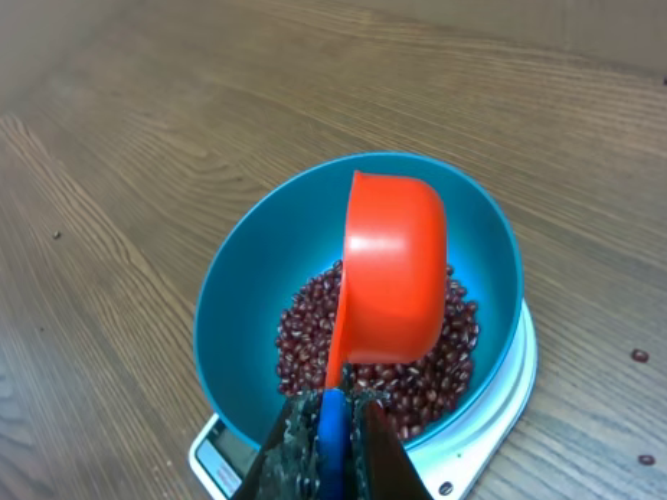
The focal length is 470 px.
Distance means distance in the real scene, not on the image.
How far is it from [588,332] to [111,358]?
1.194 feet

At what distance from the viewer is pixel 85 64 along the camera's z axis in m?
0.765

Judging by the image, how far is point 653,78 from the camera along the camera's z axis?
0.355 meters

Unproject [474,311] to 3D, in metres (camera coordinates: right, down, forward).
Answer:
(0.078, 0.034, 0.257)

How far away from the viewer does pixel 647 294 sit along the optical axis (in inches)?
10.71

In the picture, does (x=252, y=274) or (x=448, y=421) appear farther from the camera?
(x=252, y=274)

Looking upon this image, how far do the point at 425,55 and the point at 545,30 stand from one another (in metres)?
0.115

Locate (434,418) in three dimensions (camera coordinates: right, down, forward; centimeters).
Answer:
(5.1, 8.5, 23.4)

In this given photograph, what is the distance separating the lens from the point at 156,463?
0.331 metres

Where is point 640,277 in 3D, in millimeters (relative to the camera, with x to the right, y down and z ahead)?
(188, 17, 279)

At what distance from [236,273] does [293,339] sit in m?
0.052

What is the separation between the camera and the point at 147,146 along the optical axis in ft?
1.838

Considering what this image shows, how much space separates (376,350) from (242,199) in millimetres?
336

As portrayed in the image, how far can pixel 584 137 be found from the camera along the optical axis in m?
0.349

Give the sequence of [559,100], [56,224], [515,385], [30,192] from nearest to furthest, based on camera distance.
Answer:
[515,385], [559,100], [56,224], [30,192]

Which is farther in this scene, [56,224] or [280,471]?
[56,224]

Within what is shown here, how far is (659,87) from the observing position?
1.142ft

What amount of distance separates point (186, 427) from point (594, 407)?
0.266 metres

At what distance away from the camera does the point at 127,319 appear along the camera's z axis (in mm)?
418

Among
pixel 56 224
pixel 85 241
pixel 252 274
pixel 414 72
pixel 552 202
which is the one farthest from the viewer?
pixel 56 224

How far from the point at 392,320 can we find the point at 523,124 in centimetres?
30.6

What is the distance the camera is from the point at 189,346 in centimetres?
37.6

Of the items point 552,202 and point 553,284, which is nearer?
point 553,284
